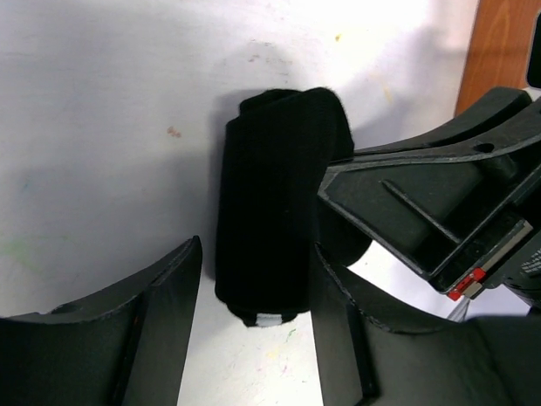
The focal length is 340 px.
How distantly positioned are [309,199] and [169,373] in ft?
0.264

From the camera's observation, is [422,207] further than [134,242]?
Yes

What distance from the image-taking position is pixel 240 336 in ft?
0.640

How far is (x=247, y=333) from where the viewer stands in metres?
0.198

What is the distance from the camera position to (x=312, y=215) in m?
0.142

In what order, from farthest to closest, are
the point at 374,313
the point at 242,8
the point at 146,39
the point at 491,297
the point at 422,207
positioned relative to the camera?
the point at 491,297 > the point at 422,207 > the point at 242,8 > the point at 146,39 > the point at 374,313

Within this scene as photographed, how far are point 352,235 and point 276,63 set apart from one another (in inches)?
3.91

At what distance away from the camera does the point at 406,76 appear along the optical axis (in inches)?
9.69

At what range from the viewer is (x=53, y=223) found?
10.9 cm

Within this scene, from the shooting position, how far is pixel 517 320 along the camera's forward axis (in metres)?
0.034

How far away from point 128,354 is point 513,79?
0.359m

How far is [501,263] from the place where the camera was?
15.8 centimetres

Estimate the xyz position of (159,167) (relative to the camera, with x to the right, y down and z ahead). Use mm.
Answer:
(-42, -14, 130)

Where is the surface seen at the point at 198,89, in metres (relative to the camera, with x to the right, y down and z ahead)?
(-0.028, -0.044, 0.132)

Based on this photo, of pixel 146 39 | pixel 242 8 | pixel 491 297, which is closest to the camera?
pixel 146 39

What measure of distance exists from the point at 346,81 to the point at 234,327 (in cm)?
15.4

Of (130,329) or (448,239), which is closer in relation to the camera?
(130,329)

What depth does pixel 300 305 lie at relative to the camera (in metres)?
0.147

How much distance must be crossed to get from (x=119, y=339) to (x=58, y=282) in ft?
0.204

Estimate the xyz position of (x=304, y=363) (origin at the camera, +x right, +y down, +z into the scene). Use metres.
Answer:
(0.027, 0.124, 0.262)

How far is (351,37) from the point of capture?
7.48 inches

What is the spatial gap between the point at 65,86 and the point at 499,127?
0.175 m

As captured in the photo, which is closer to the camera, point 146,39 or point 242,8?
point 146,39
